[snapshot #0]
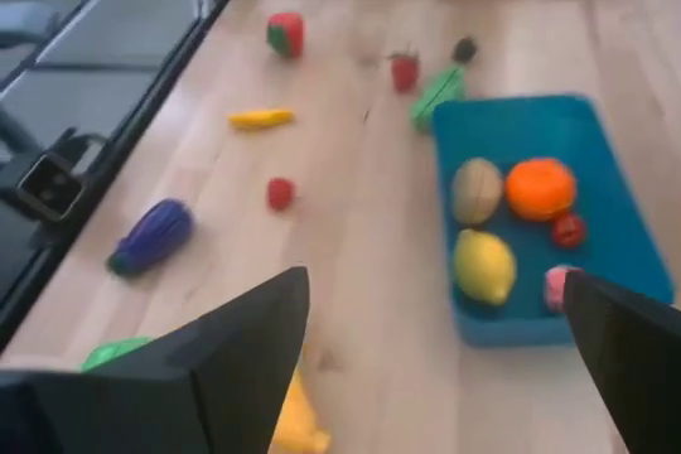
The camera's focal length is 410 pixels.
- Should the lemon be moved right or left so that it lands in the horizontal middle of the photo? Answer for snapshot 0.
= left
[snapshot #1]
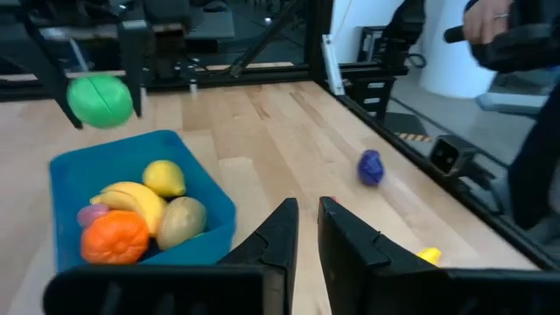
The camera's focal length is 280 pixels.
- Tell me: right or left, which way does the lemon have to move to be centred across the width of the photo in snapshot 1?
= right
